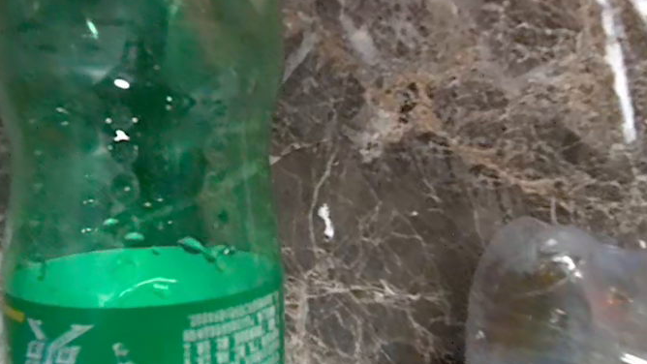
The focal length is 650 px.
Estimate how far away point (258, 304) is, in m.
0.130
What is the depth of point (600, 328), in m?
0.151
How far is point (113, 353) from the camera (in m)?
0.119
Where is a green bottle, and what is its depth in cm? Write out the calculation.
Position in the image: (138, 35)
Edges: (7, 323), (281, 321)
Span in the image = sqrt((281 - 7)^2 + (323 - 321)^2) = 274 px
Physical span: about 5.4 cm
Distance = focal length * physical span / span in the image = 650 * 5.4 / 274 = 12.8 cm
